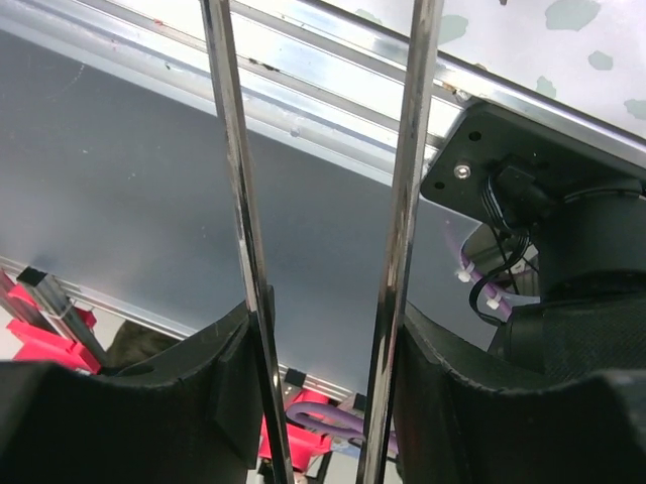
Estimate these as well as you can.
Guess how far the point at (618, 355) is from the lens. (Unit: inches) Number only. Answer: 5.3
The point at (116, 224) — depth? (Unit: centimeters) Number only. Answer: 40.1
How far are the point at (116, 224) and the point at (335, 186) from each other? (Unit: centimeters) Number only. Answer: 25.5
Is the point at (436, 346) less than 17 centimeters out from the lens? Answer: Yes
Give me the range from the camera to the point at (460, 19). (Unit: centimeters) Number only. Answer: 17.7
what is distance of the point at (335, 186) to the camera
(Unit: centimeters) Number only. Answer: 27.5
